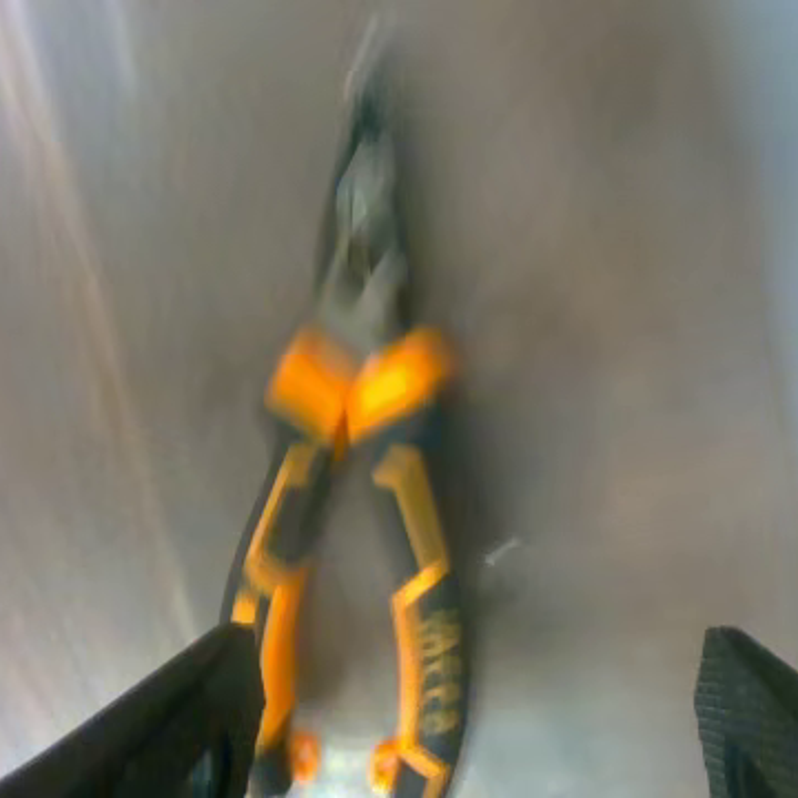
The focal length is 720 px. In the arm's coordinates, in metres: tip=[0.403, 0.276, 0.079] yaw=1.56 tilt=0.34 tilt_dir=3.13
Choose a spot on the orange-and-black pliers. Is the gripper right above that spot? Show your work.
Orange-and-black pliers: pixel (360, 377)
Spot straight below the gripper: (471, 501)
Offset right in the picture ≈ -0.027 m
Offset up in the picture ≈ 0.032 m
Picture right, in the arm's axes = (cos(yaw), sin(yaw)) = (cos(1.56), sin(1.56)) = (0.011, 1.000)
Picture up, in the arm's axes = (-sin(yaw), cos(yaw)) = (-1.000, 0.011)
Move = offset right * picture right + offset up * picture up = -0.027 * (0.011, 1.000) + 0.032 * (-1.000, 0.011) = (-0.032, -0.027) m
Goal = tip + move = (0.403, 0.276) + (-0.032, -0.027) = (0.371, 0.249) m
Distance to move = sqrt((-0.032)^2 + (-0.027)^2) = 0.042 m
Lined up (within 0.02 m)? 0.042 >= 0.02, so no
